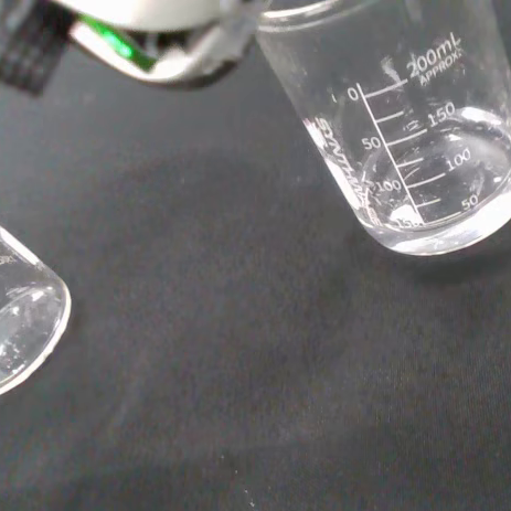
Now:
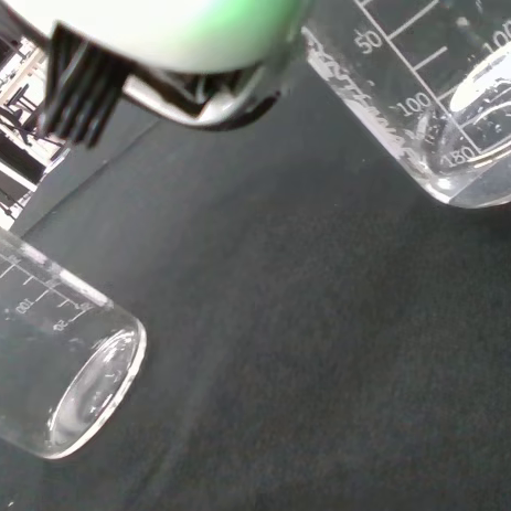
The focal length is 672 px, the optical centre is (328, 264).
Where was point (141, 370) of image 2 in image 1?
[69, 328]
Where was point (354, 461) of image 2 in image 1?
[310, 434]
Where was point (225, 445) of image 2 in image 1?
[183, 409]
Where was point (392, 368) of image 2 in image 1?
[338, 367]
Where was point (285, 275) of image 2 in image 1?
[226, 267]
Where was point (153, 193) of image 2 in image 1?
[44, 137]
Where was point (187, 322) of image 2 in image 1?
[118, 290]
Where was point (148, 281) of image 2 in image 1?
[57, 237]
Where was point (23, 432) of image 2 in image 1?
out of view
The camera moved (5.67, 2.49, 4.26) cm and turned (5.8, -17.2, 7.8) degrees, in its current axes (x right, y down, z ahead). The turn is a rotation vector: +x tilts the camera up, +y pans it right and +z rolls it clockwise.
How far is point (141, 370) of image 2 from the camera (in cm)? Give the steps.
Match in image 1: (69, 328)
Lens distortion: small
Corrected for the turn = (69, 328) rotated by (-5.8, 17.2, -7.8) degrees = (295, 411)
Parallax in x = 295 - 141 = 154 px
Pixels from centre = 295 - 328 = -33 px
Depth = (focal length * move right - pixels from centre * move ahead) / parallax = (672 * 5.67 - (-33) * 4.26) / 154 = (3810.24 - (-140.58)) / 154 = 3950.82 / 154 = 25.7 cm
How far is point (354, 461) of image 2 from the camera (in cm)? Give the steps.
Match in image 1: (310, 434)
Lens distortion: small
Corrected for the turn = (310, 434) rotated by (-5.8, 17.2, -7.8) degrees = (549, 505)
Parallax in x = 549 - 354 = 195 px
Pixels from centre = 549 - 328 = 221 px
Depth = (focal length * move right - pixels from centre * move ahead) / parallax = (672 * 5.67 - 221 * 4.26) / 195 = (3810.24 - 941.46) / 195 = 2868.78 / 195 = 14.7 cm
